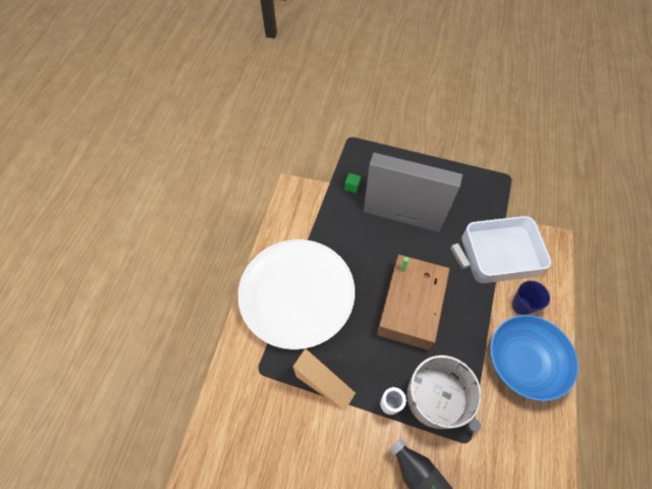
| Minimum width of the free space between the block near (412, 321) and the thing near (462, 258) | 5.3 centimetres |
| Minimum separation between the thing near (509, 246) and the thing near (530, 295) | 3.4 centimetres |
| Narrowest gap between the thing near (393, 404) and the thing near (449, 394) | 1.0 centimetres |
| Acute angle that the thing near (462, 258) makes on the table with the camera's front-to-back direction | 19° |
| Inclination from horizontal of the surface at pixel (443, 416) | 0° |
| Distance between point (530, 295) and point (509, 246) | 13.3 centimetres |
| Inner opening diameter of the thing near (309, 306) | 25.1 centimetres |
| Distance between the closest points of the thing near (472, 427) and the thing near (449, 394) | 0.9 centimetres |
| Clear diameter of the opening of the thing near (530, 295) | 6.2 centimetres |
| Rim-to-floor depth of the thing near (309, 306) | 2.2 centimetres |
